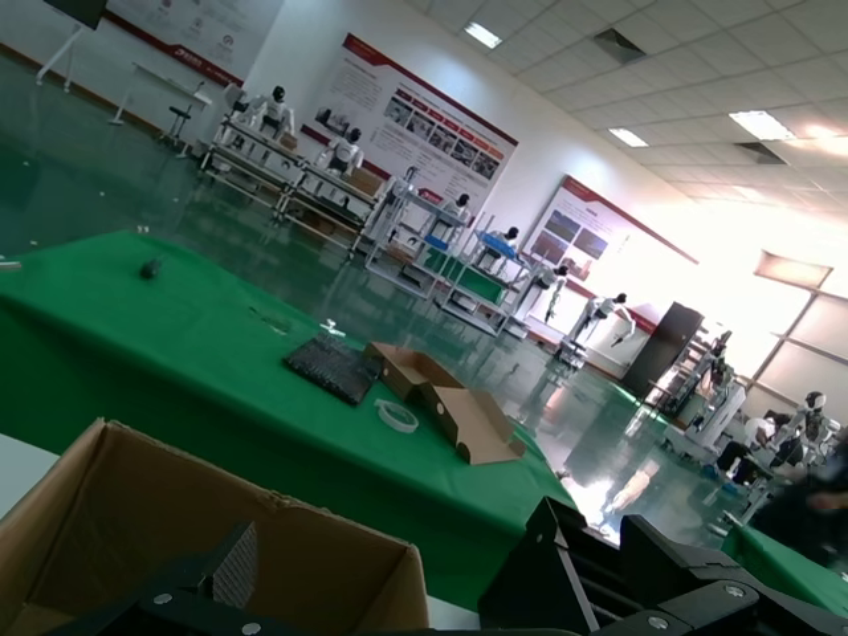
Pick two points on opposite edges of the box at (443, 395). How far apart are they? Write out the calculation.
Actual span ≈ 41.4 cm
Edge pixels: (390, 345), (511, 458)
Span in pixels = √((511 − 390)² + (458 − 345)²) = 166 px
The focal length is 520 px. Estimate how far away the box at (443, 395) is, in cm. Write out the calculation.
Distance = focal length × actual span ÷ span in pixels = 520 × 41.4 ÷ 166 = 129.7 cm
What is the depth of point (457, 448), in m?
1.077
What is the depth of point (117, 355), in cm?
77.0
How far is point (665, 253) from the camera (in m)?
8.015
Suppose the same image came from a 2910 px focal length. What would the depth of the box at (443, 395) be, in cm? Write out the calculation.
Distance = focal length × actual span ÷ span in pixels = 2910 × 41.4 ÷ 166 = 725.7 cm
